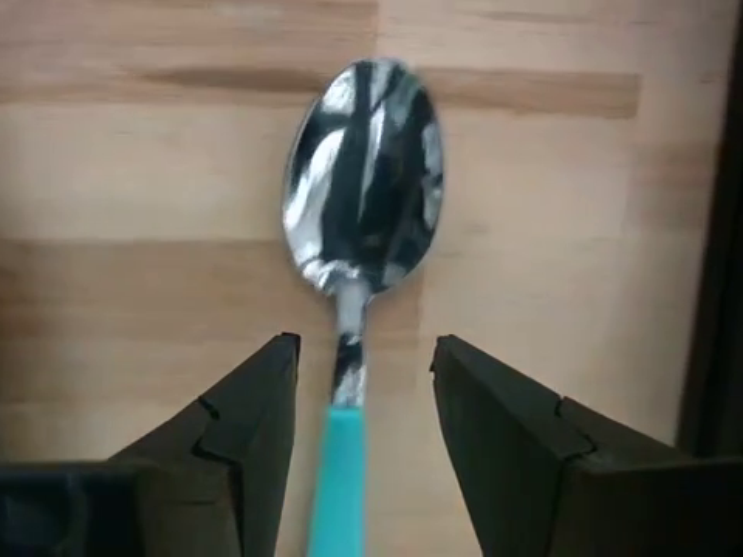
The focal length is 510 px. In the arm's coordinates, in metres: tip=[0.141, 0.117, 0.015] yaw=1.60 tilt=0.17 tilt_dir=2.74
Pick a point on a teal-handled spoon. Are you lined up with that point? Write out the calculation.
Teal-handled spoon: at (359, 170)
Going straight down, the gripper lands at: (366, 336)
Error right in the picture ≈ -0.003 m
Error up in the picture ≈ 0.040 m
Picture right, in the arm's axes = (cos(yaw), sin(yaw)) = (cos(1.60), sin(1.60)) = (-0.029, 1.000)
Picture up, in the arm's axes = (-sin(yaw), cos(yaw)) = (-1.000, -0.029)
Move = error right · picture right + error up · picture up = -0.003 · (-0.029, 1.000) + 0.040 · (-1.000, -0.029) = (-0.040, -0.004) m
Goal = tip + move = (0.141, 0.117) + (-0.040, -0.004) = (0.101, 0.113) m
Length of the move = √((-0.040)² + (-0.004)²) = 0.040 m
Lined up (within 0.02 m)? 0.040 ≥ 0.02, so no
